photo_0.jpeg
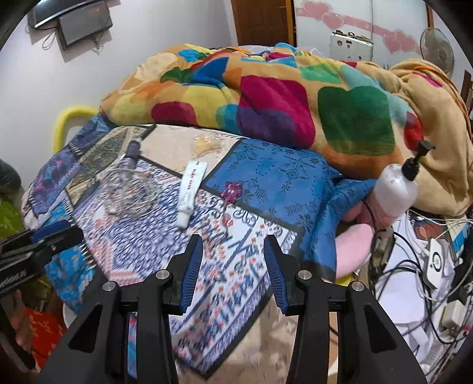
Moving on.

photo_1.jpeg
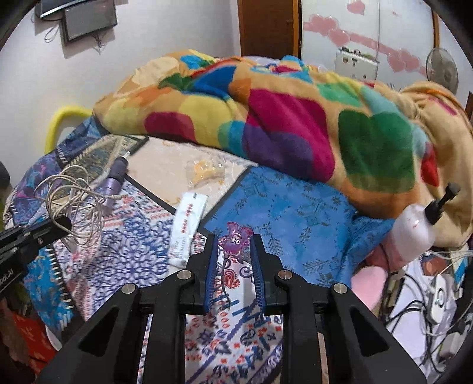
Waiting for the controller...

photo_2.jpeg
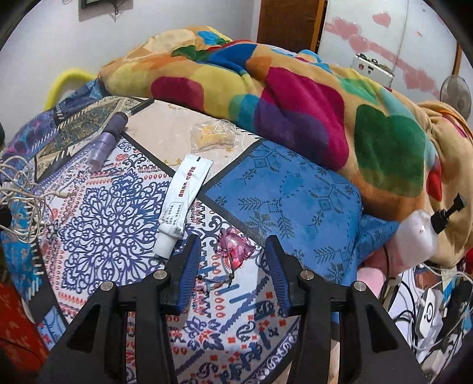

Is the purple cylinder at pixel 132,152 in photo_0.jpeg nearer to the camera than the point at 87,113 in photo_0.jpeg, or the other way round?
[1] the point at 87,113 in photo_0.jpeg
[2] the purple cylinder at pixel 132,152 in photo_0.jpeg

[2] the purple cylinder at pixel 132,152 in photo_0.jpeg

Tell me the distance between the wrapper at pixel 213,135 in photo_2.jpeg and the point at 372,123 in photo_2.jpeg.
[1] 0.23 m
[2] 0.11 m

[1] 0.23 m

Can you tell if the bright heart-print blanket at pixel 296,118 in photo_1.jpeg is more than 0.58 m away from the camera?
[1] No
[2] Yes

[1] No

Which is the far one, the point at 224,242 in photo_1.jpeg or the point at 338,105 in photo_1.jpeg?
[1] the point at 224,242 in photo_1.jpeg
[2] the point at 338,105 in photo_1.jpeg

[2] the point at 338,105 in photo_1.jpeg

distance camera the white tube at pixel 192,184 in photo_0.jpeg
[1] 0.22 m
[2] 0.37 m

[1] 0.22 m

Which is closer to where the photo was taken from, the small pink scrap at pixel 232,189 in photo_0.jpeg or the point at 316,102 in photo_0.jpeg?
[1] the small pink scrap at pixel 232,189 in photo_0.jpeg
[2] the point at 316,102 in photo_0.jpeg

[1] the small pink scrap at pixel 232,189 in photo_0.jpeg

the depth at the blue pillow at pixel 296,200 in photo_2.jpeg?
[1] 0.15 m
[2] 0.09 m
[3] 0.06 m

[1] 0.15 m

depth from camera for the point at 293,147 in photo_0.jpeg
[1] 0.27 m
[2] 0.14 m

[1] 0.27 m

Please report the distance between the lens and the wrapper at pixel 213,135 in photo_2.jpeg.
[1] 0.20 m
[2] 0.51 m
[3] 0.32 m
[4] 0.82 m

[1] 0.20 m

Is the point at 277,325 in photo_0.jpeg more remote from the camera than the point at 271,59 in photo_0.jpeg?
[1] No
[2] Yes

[1] No

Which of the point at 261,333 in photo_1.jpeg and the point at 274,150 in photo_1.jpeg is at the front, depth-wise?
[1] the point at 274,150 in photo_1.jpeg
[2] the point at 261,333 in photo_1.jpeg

[2] the point at 261,333 in photo_1.jpeg

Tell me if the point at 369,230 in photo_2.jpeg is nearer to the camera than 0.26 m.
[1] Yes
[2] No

[1] Yes

